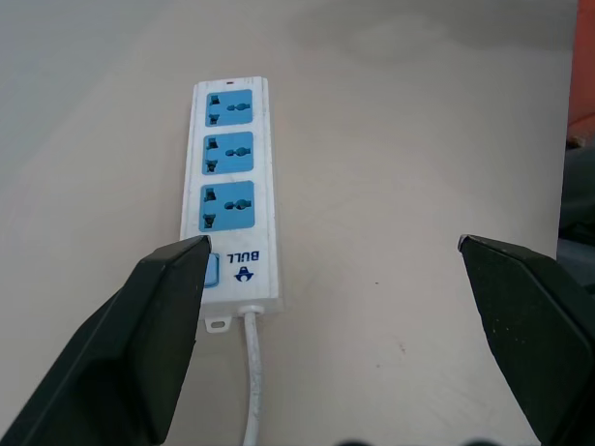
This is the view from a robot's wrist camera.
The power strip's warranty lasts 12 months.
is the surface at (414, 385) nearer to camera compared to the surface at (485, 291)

no

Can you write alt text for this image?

A white and blue power strip on a plain light surface, seen between two dark gripper fingers.

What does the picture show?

A white power strip with blue sockets lies on a pale surface, with two black gripper fingers reaching in from the sides.

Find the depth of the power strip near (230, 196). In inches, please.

9.1 in

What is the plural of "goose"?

Geese

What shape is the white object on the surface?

It is a long, narrow rectangle.

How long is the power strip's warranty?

The power strip's warranty lasts 12 months.

